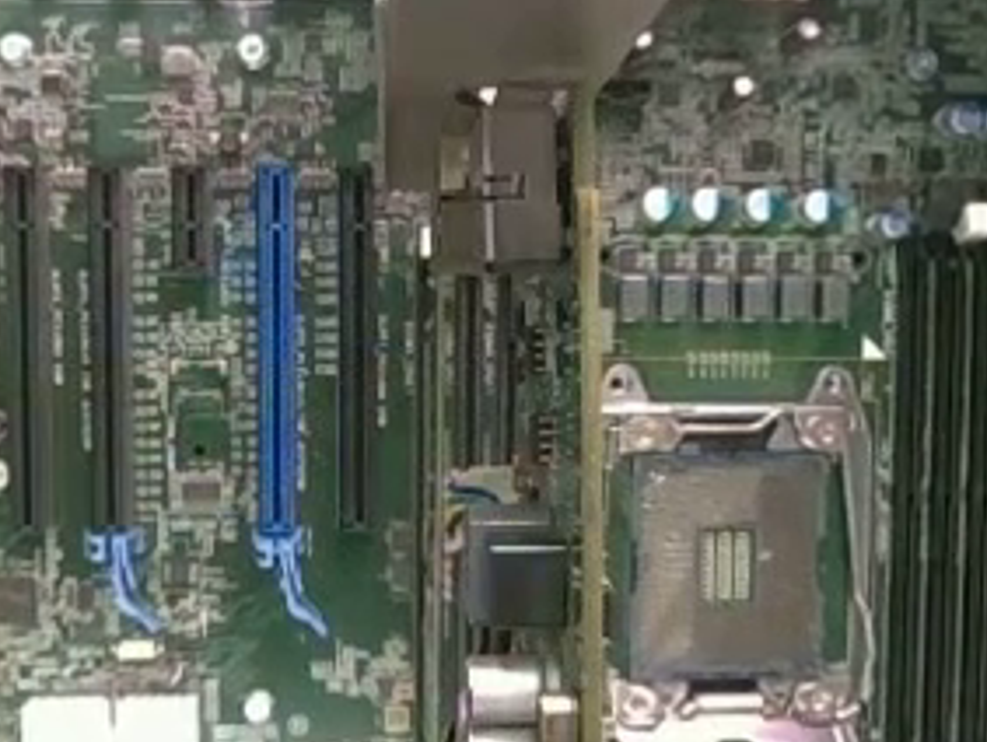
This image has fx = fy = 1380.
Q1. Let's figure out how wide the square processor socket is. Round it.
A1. 5 cm, roughly.

